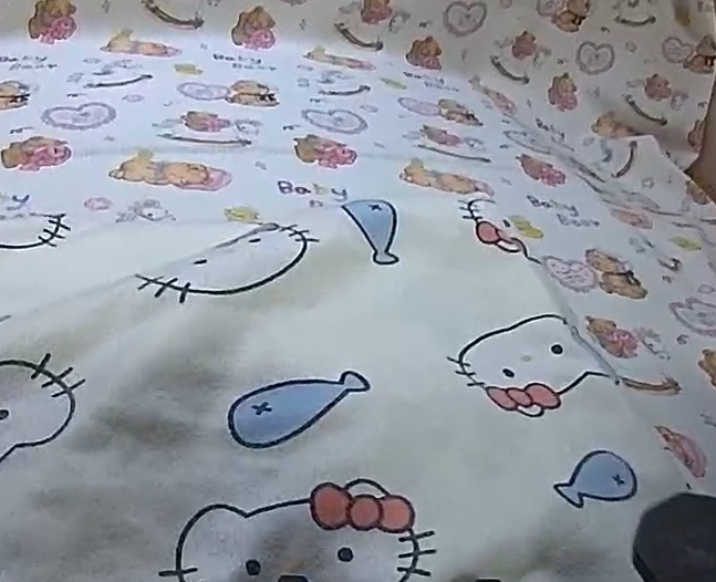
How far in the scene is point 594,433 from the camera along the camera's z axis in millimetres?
162

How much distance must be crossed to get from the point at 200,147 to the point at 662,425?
22.6cm

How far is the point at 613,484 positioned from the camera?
14.8cm

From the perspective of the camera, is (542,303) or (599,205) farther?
(599,205)

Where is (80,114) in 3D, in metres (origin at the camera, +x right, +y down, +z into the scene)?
(-0.134, -0.091, 0.307)

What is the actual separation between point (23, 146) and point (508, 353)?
0.736 ft

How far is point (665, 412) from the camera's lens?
0.764 ft

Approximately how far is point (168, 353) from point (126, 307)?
0.058ft

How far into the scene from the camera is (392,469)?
139 millimetres

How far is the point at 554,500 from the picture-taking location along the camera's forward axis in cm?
13.8

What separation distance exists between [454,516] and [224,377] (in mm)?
59

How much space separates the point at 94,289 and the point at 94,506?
0.205ft

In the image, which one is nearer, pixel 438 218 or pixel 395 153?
pixel 438 218

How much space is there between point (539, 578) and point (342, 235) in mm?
113

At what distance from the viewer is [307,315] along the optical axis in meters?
0.17

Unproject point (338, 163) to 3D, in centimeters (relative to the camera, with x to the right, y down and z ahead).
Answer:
(-1.0, -6.1, 31.9)

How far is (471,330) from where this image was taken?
18.6 cm

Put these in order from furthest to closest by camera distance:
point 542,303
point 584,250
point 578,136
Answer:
point 578,136 → point 584,250 → point 542,303

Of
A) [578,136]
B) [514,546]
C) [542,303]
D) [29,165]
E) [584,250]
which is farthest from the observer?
[578,136]

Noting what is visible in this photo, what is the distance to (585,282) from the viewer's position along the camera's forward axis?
291 millimetres

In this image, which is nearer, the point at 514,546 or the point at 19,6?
the point at 514,546

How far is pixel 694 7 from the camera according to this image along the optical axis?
49.7 cm

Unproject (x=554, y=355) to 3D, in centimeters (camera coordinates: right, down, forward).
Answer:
(5.5, 1.7, 18.5)
